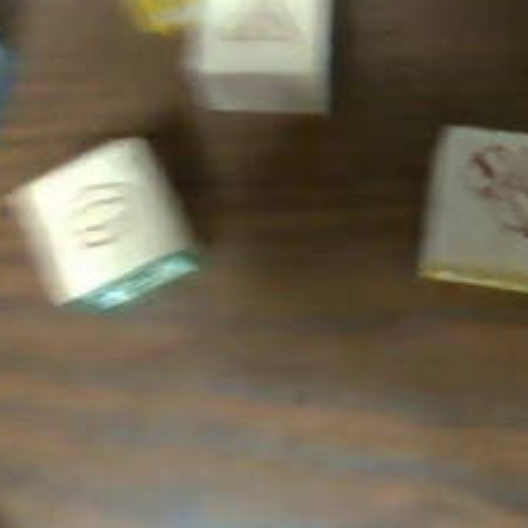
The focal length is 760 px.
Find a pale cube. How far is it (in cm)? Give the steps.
Position in the image: (99, 209)
Edges: (36, 258), (174, 196)
Span in pixels = √((174 − 36)² + (258 − 196)²) = 151 px
Physical span ≈ 3.5 cm
Distance from the camera = focal length × physical span / span in pixels = 760 × 3.5 / 151 = 17.6 cm
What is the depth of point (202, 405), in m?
0.194
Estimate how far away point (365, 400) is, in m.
0.189
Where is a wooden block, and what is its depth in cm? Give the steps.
Position in the image: (260, 38)
Edges: (191, 29), (331, 34)
Span in pixels = √((331 − 191)² + (34 − 29)²) = 140 px
Physical span ≈ 3.3 cm
Distance from the camera = focal length × physical span / span in pixels = 760 × 3.3 / 140 = 17.9 cm
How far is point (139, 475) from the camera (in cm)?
19.4
